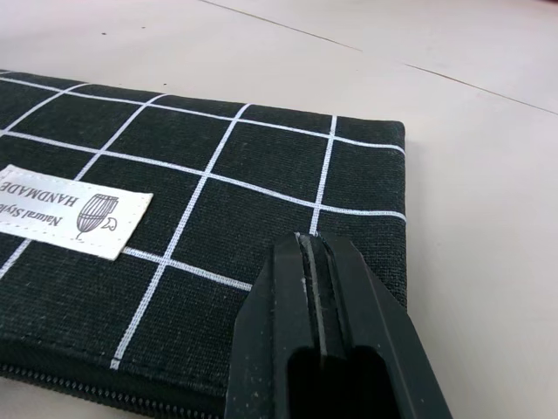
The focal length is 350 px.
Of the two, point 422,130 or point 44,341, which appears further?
point 422,130

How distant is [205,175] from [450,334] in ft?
0.302

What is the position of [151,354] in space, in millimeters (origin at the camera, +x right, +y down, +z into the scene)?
(-28, 33, 78)

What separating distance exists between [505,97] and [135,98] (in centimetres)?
20.5

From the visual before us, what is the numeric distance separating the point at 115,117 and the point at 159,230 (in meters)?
0.067

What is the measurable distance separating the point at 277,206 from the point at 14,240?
0.078m

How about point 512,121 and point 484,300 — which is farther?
point 512,121

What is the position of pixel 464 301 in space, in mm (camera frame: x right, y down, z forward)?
(60, 29, 108)

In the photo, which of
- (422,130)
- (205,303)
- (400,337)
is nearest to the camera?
(400,337)

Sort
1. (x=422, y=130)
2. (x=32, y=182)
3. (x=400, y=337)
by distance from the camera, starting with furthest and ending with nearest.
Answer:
1. (x=422, y=130)
2. (x=32, y=182)
3. (x=400, y=337)

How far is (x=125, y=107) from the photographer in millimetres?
146

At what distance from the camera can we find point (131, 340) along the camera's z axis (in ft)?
0.261

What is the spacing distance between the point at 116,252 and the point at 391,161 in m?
0.100

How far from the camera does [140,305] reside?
85mm

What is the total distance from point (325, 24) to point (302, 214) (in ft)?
0.729

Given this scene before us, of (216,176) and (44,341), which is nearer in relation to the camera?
(44,341)

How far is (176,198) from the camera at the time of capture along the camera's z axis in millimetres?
111

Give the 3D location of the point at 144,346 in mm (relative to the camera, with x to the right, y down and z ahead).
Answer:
(-30, 32, 79)

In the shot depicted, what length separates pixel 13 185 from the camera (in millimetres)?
114

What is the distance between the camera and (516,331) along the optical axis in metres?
0.101

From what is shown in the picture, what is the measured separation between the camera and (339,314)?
64 mm

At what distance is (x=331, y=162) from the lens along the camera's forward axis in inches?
5.04

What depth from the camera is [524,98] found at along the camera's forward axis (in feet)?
0.657
